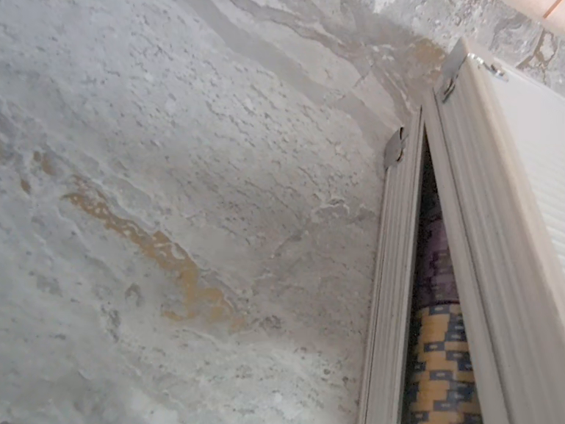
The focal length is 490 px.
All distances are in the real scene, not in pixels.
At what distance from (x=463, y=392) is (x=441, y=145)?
0.082m

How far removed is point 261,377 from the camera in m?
0.183

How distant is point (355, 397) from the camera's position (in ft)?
0.619

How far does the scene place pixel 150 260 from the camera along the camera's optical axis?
19.0cm

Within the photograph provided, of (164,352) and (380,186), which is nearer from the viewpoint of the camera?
(164,352)

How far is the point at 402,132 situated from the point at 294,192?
60 millimetres

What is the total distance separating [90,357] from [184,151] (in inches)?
3.05

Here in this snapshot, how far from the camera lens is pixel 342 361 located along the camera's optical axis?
19.3 centimetres

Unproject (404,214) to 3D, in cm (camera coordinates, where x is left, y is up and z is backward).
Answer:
(-5.1, -0.1, -19.9)

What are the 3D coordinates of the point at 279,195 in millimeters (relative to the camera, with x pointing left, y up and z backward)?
(-1, 6, -213)

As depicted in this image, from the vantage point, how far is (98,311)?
0.590 ft

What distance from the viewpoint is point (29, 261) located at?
7.14 inches

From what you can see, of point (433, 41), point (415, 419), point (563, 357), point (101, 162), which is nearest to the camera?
point (563, 357)

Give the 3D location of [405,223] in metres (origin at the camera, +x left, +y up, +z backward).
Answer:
(-0.050, -0.004, -0.195)

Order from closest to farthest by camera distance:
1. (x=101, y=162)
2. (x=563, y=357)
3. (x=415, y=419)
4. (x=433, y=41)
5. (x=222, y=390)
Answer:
1. (x=563, y=357)
2. (x=415, y=419)
3. (x=222, y=390)
4. (x=101, y=162)
5. (x=433, y=41)

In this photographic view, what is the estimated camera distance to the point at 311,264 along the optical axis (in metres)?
0.205

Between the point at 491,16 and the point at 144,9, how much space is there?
0.661ft

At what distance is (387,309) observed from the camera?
0.613 feet

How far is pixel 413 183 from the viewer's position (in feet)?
0.657

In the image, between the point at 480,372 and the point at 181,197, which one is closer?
the point at 480,372

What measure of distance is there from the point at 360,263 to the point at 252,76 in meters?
0.089

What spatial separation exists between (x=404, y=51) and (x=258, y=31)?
78 millimetres

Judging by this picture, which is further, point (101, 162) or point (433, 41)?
point (433, 41)
